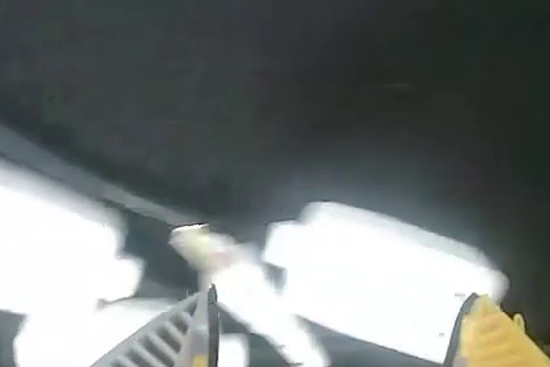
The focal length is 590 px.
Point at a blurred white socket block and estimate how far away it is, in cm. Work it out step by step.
Position in the image: (378, 282)
Opposite edges: (359, 338), (401, 222)
Span in the image = √((401 - 359)² + (338 - 222)²) = 123 px
Physical span ≈ 3.4 cm
Depth = focal length × physical span / span in the image = 590 × 3.4 / 123 = 16.3 cm
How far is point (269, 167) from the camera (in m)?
0.14
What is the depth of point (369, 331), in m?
0.16
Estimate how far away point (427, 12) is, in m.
0.13
